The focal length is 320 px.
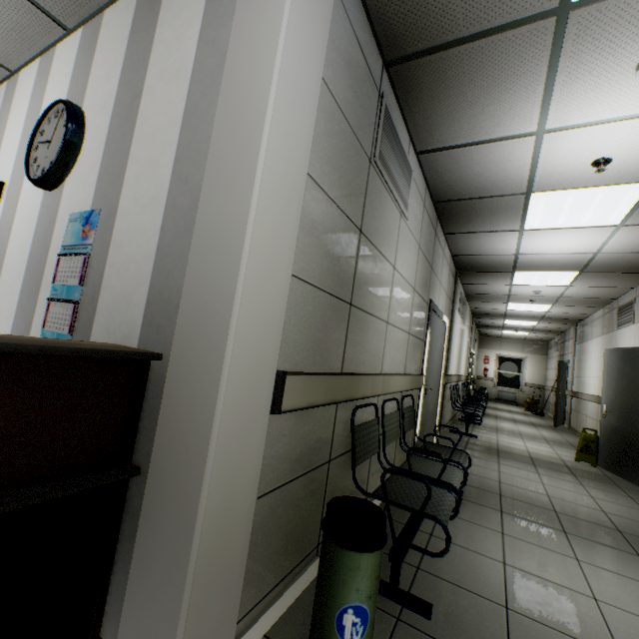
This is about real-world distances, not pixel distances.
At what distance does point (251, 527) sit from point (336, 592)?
0.42 metres

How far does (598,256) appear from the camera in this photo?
4785mm

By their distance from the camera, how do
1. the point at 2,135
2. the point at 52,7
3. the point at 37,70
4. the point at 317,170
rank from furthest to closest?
the point at 2,135 → the point at 37,70 → the point at 52,7 → the point at 317,170

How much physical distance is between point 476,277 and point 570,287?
5.94 ft

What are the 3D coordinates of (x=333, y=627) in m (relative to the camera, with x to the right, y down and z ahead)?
(0.06, 1.19, 1.24)

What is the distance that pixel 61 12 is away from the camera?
2146mm

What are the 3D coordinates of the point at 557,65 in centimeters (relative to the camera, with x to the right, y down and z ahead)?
(151, -162, 203)

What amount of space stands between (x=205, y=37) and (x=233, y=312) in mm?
1384

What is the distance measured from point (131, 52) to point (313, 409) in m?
2.28

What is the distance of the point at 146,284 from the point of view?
56.4 inches

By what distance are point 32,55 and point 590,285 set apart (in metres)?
8.47

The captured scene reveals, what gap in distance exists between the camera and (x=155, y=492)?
116 centimetres

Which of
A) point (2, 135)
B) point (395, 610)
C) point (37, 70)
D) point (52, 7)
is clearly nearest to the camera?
point (395, 610)

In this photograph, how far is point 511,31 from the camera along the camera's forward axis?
186cm

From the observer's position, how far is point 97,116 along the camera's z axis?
75.7 inches

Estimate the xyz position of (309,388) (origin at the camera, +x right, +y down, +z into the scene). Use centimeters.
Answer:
(-5, 34, 156)

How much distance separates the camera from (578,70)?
2.03 metres

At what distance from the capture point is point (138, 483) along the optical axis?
1.26 meters

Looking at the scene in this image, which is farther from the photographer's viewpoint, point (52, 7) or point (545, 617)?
point (52, 7)

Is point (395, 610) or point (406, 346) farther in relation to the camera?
point (406, 346)

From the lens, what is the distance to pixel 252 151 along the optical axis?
1.20 m

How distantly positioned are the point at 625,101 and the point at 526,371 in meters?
16.3
